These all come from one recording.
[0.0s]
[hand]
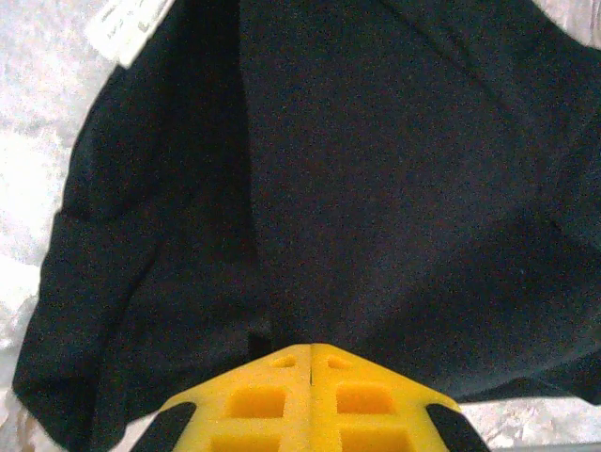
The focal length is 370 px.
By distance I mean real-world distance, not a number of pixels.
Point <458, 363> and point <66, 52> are 24.7 centimeters apart.
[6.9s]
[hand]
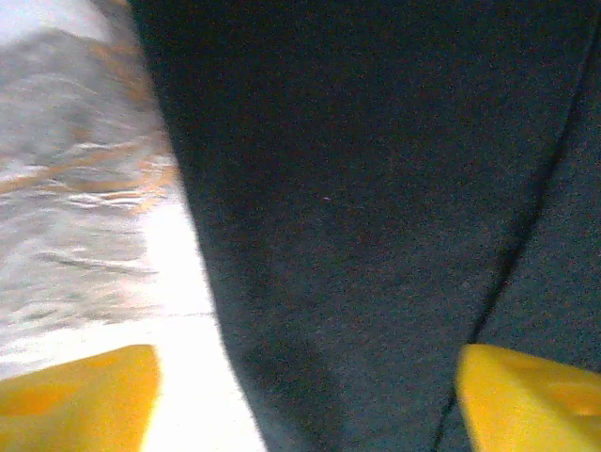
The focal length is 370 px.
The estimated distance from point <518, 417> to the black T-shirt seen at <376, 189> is 5.8 centimeters.
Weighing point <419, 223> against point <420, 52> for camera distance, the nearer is point <420, 52>.
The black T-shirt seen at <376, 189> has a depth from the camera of 9.6 centimeters.
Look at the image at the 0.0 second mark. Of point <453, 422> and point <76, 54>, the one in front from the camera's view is point <453, 422>.
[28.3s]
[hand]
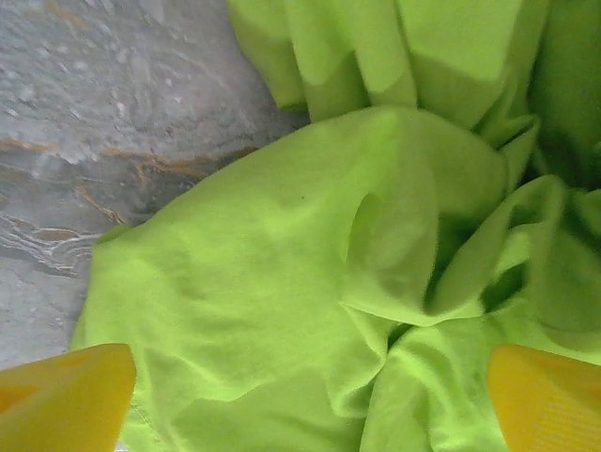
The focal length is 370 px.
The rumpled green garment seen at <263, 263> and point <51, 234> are 9.2 centimeters apart.
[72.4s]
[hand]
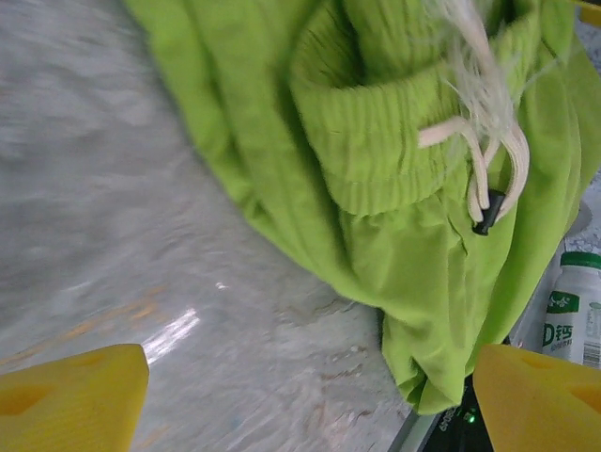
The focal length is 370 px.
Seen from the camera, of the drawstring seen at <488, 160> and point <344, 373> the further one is point <344, 373>.
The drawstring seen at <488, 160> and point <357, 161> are 8.2 centimeters apart.
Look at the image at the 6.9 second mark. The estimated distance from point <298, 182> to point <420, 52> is 4.1 centimeters.
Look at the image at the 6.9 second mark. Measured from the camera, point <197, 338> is 11.1 centimeters away.
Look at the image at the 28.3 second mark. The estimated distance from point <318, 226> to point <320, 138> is 3.1 centimeters.
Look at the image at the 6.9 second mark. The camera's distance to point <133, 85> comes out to 7.3 centimeters.
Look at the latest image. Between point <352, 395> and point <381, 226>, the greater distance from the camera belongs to point <352, 395>.
